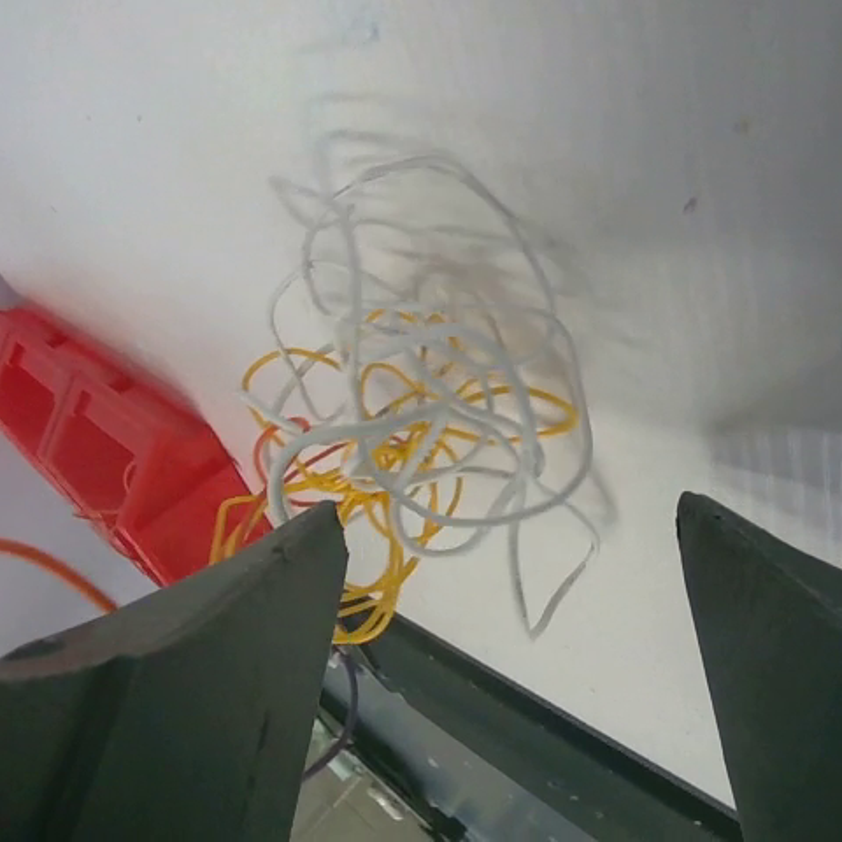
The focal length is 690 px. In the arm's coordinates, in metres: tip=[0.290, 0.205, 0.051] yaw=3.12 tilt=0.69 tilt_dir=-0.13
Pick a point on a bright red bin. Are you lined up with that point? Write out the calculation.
Bright red bin: pixel (142, 469)
Where the gripper would land, going straight down: (617, 407)
Error right in the picture ≈ -0.290 m
Error up in the picture ≈ -0.196 m
Picture right, in the arm's axes = (cos(yaw), sin(yaw)) = (cos(3.12), sin(3.12)) = (-1.000, 0.022)
Picture up, in the arm's axes = (-sin(yaw), cos(yaw)) = (-0.022, -1.000)
Move = error right × picture right + error up × picture up = -0.290 × (-1.000, 0.022) + (-0.196) × (-0.022, -1.000) = (0.294, 0.190) m
New position = tip + move = (0.290, 0.205) + (0.294, 0.190) = (0.584, 0.395) m
Length of the move = √(0.294² + 0.190²) = 0.350 m
Lined up (within 0.02 m)? 0.350 ≥ 0.02, so no
